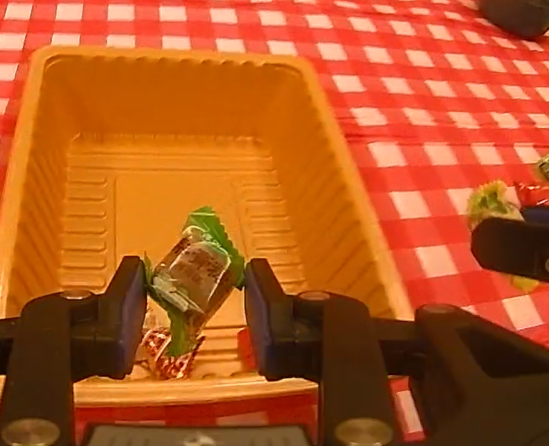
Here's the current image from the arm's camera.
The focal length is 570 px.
With the spot at pixel 278,103 set to zero depth, the spot at pixel 370,35 sits at 0.18 m.
The distance from the camera to the spot at pixel 402,351 is 0.10 m.
The spot at pixel 425,293 lies at roughly 0.39 m from the camera.
The distance separating the spot at pixel 278,103 and the spot at pixel 425,293 is roughly 0.19 m.
The spot at pixel 280,163 sits 0.43 m from the camera.
The scene depth at the spot at pixel 123,94 is 0.41 m.
